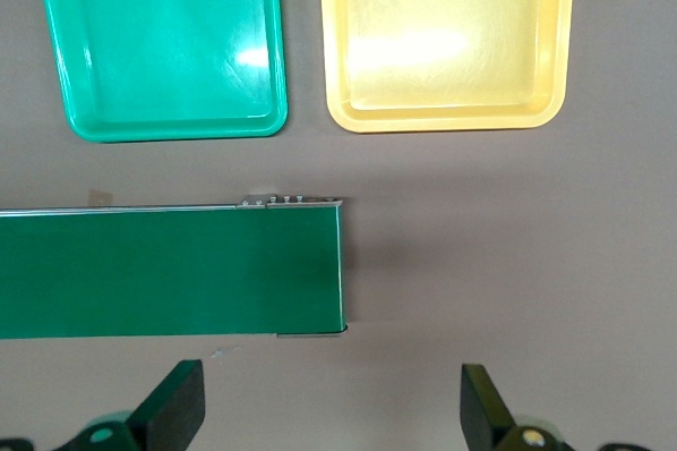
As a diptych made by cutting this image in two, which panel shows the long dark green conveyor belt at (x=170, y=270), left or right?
left
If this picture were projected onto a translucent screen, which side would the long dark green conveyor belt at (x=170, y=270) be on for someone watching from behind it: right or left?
right
